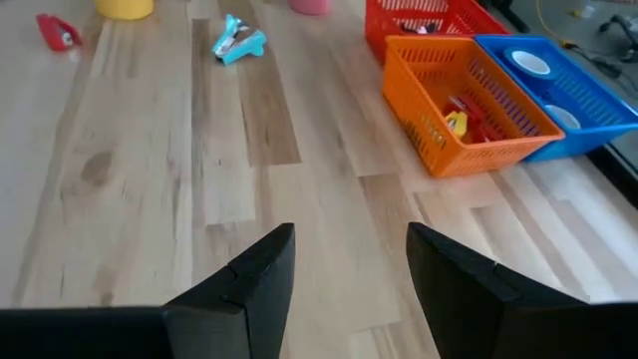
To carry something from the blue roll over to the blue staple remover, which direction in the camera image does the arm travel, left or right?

Left

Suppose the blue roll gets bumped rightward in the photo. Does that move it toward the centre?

No

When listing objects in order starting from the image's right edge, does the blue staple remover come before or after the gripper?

After

